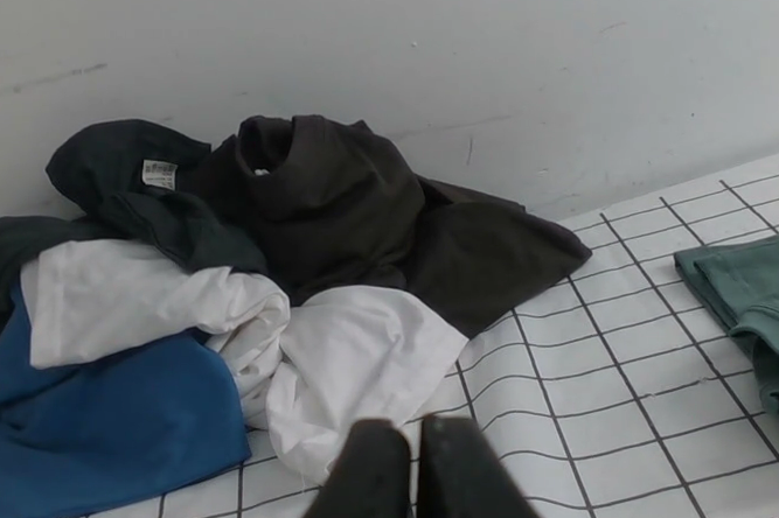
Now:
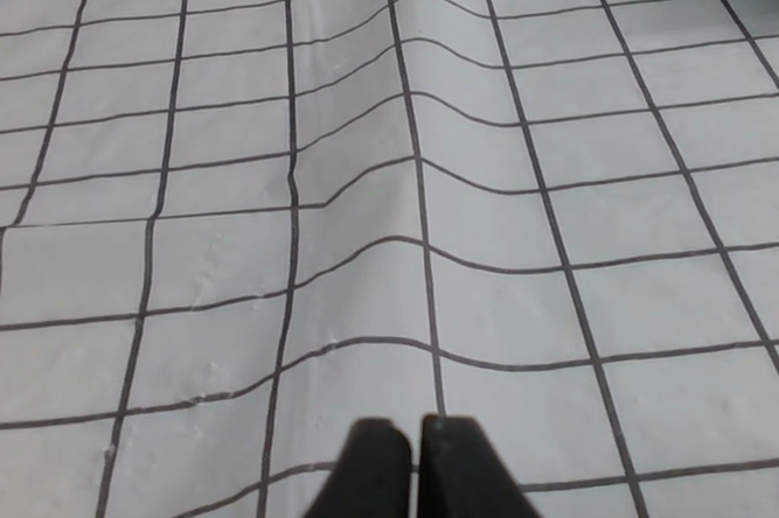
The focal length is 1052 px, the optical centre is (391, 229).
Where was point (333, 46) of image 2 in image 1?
out of view
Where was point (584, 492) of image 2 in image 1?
out of view
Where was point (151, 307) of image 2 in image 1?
out of view
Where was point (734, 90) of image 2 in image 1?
out of view
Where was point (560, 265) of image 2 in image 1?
out of view
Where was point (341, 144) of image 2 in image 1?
out of view
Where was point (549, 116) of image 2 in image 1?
out of view
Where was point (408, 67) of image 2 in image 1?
out of view
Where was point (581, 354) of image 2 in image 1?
out of view
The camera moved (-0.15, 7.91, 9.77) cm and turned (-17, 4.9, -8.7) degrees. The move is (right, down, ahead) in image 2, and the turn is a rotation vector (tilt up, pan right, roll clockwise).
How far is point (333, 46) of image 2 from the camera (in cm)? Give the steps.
Match in image 1: out of view, so can't triangulate
Depth by eye: about 44.5 cm
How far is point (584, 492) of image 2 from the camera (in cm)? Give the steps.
Match in image 1: out of view, so can't triangulate
Depth by eye: about 26.5 cm
